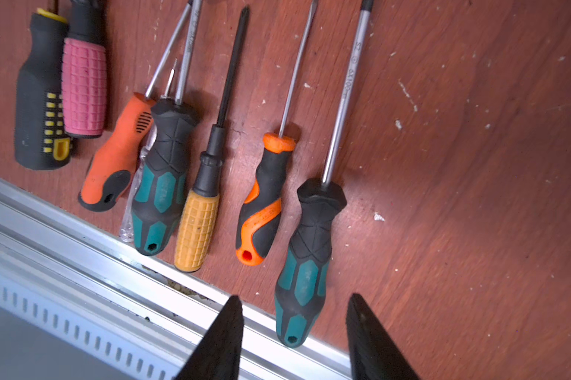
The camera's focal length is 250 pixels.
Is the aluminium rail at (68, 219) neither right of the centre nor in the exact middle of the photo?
yes

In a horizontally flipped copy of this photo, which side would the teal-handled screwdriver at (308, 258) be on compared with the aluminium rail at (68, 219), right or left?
left

